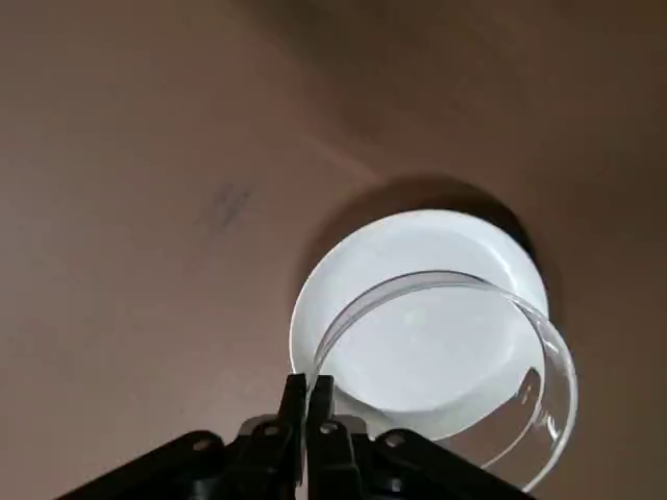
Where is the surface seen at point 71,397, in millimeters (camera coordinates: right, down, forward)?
(-191, 106, 291)

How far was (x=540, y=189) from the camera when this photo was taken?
0.275 metres

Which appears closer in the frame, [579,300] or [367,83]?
[367,83]

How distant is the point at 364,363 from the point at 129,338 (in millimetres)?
168

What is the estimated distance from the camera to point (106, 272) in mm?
269

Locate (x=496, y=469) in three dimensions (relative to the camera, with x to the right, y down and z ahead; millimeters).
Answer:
(115, 154, 284)

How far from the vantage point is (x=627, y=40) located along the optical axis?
25.2 cm

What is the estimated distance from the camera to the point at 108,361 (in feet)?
0.937

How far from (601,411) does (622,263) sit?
128mm

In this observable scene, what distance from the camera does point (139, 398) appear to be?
0.967 ft

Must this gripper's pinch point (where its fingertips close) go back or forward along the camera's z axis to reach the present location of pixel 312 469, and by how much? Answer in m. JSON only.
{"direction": "back", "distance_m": 0.067}

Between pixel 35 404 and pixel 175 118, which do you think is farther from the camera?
pixel 35 404

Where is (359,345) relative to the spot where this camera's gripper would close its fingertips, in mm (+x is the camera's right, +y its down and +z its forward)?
(26, 13, 136)

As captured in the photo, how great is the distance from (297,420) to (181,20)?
9.07 inches

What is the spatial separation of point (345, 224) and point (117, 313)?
0.553 feet

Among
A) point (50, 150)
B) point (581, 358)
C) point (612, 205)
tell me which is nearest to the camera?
point (50, 150)

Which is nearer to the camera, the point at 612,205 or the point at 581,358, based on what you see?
the point at 612,205

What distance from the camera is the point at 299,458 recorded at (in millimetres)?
119

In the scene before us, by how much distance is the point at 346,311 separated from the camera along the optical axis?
20.8 centimetres

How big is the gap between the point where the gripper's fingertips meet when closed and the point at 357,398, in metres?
0.161

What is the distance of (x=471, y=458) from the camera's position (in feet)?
0.995

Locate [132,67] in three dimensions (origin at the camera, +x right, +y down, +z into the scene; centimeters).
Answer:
(-12.0, -11.0, 23.7)

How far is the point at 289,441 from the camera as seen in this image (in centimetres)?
10.6

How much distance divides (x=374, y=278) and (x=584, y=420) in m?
0.221

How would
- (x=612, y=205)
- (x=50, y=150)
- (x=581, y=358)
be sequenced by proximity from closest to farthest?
(x=50, y=150) < (x=612, y=205) < (x=581, y=358)

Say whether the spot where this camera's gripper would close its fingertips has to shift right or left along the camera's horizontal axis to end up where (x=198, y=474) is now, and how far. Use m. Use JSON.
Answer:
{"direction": "left", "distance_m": 0.024}

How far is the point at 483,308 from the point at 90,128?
0.284 m
